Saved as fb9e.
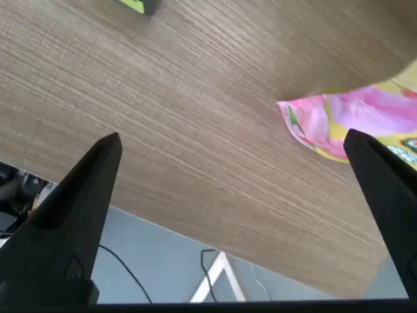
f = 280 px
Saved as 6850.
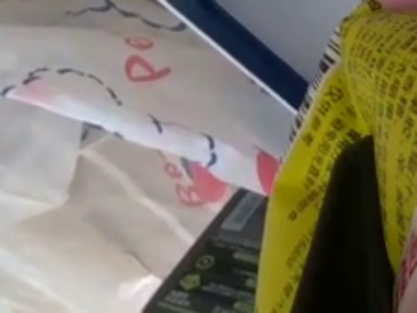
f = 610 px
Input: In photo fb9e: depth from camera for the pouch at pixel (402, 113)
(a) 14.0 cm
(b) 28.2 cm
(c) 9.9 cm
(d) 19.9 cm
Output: a
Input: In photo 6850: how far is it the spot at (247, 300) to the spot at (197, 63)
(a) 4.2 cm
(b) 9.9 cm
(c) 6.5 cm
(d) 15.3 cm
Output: b
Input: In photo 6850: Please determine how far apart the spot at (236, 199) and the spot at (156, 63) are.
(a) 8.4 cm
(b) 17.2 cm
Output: a
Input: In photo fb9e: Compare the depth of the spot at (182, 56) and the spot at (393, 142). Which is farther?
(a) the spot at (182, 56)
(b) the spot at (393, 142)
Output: a
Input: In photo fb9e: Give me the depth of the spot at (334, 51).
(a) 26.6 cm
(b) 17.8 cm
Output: a
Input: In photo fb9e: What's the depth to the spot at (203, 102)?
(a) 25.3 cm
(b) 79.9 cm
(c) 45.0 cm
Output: a
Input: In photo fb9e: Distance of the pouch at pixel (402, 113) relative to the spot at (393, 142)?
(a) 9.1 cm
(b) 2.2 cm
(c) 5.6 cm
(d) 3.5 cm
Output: d
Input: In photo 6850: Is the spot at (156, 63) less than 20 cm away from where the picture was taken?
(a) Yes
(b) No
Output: b
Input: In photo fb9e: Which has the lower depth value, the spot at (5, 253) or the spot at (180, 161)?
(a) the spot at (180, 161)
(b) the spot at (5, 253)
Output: b
